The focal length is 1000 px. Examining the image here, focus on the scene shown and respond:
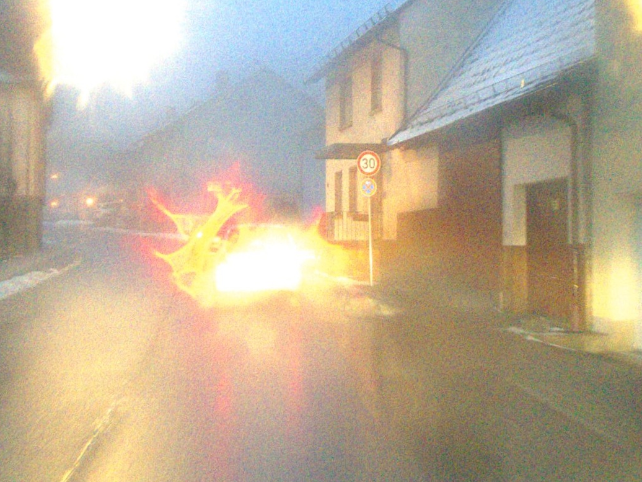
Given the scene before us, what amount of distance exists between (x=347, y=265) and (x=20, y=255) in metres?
13.3

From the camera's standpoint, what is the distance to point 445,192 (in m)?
21.4

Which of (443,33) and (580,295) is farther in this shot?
(443,33)

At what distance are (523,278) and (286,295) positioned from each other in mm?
4175

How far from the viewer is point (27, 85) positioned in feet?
111

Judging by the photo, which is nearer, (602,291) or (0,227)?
(602,291)

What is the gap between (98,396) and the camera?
28.7 feet

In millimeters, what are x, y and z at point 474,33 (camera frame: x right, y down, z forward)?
(3849, -4948, 25113)

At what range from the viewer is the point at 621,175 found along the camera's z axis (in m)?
13.8

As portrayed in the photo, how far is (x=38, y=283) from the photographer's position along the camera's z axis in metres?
23.6

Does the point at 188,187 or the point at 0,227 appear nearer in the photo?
the point at 0,227

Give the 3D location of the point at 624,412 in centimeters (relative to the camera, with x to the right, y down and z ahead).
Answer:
(251, 135, 838)

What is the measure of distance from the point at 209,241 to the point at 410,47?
8.83 meters

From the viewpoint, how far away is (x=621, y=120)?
13830mm

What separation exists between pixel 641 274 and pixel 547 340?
5.16ft

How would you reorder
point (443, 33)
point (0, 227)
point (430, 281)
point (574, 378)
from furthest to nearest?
point (0, 227), point (443, 33), point (430, 281), point (574, 378)

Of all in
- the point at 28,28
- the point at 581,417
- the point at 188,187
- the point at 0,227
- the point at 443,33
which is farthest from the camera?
the point at 188,187

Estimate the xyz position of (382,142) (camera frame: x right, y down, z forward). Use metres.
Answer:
(1.51, -2.31, 24.72)

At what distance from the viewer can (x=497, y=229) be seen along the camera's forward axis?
18.3 meters

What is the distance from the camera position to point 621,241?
14.1 meters

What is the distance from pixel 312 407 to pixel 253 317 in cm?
881

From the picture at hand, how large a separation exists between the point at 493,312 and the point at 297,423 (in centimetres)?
1041

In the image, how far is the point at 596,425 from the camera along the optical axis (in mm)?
7650
